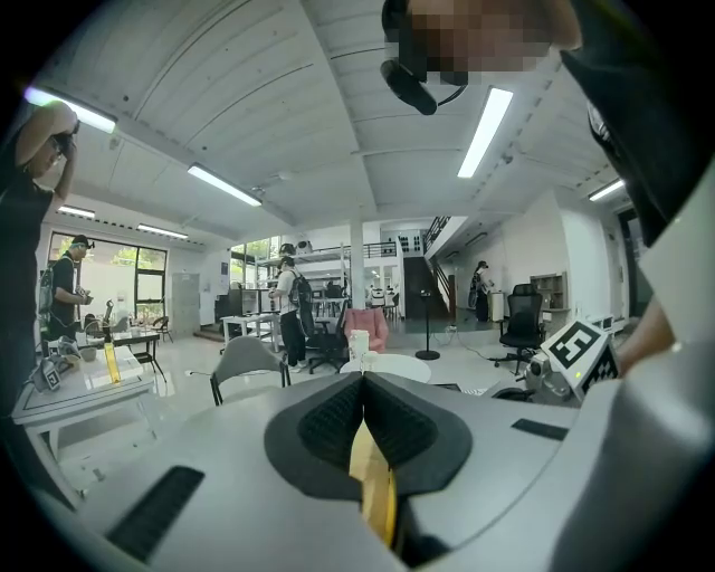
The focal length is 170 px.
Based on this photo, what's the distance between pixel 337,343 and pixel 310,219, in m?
About 2.697 metres, straight-line.
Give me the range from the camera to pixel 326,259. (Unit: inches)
About 135.1 inches from the camera.
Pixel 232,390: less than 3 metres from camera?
Yes
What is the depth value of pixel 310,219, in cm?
348.8 centimetres from the camera.
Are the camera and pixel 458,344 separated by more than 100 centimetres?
Yes
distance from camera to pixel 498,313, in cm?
It's 343.5 centimetres away.
